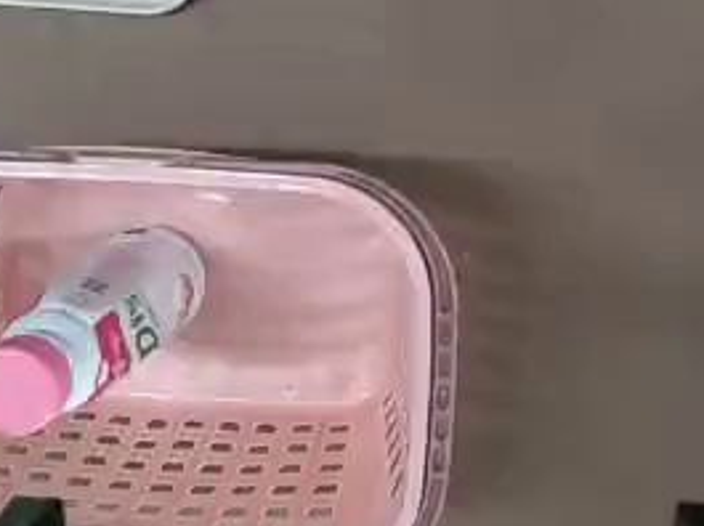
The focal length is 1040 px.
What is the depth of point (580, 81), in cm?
60.9
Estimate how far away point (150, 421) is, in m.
0.62
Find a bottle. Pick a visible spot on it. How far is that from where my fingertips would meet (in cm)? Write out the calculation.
Where the fingertips would meet: pixel (378, 516), depth ≈ 15.6 cm
Bottle: pixel (83, 330), depth ≈ 45.8 cm
Ahead = object depth - fingertip depth = 45.8 - 15.6 = 30.2 cm
Right of the fingertips ≈ -14.7 cm
Down from the fingertips ≈ 1.6 cm
Total distance = √(ahead² + right² + down²) = √(30.2² + (-14.7)² + 1.6²) = 33.6 cm
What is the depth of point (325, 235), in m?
0.62
